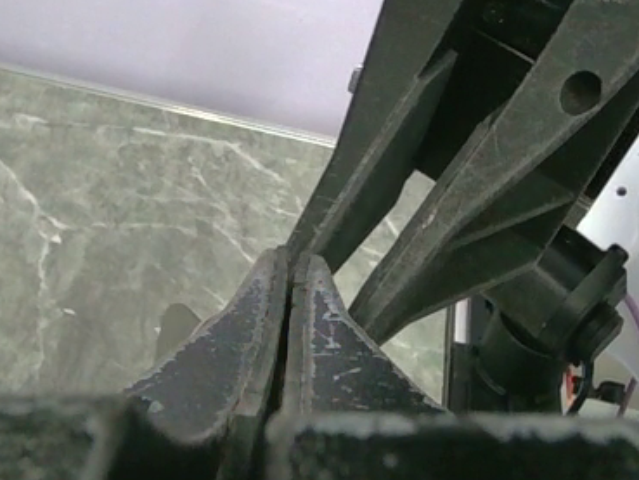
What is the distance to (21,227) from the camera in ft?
1.975

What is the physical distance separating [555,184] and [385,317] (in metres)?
0.053

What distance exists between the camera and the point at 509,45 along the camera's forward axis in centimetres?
17.0

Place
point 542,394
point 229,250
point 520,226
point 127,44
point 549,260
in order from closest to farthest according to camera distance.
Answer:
point 520,226
point 549,260
point 542,394
point 229,250
point 127,44

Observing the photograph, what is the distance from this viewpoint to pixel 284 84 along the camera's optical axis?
2.498 feet

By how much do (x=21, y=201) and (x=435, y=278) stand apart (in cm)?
52.5

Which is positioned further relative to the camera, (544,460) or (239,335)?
(239,335)

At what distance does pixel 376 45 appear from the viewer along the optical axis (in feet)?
0.533

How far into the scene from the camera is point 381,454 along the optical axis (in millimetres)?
34

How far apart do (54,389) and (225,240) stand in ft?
0.601

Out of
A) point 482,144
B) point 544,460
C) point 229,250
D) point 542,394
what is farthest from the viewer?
point 229,250

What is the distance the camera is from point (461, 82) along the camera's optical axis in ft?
0.585

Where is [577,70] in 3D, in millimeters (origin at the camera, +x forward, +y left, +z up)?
(149, -53, 35)

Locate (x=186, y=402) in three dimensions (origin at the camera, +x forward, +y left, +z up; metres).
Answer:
(0.078, 0.014, -0.017)

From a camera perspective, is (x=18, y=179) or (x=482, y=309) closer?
(x=482, y=309)

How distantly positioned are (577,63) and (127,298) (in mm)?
471

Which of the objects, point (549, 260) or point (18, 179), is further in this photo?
point (18, 179)

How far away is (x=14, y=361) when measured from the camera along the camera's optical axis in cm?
51.8

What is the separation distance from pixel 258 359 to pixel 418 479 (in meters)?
0.061

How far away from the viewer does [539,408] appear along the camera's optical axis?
1.767 feet

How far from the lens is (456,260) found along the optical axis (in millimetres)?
176

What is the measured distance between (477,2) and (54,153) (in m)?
0.575

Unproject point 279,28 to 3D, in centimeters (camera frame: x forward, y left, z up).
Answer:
(71.8, 3.9, 20.7)
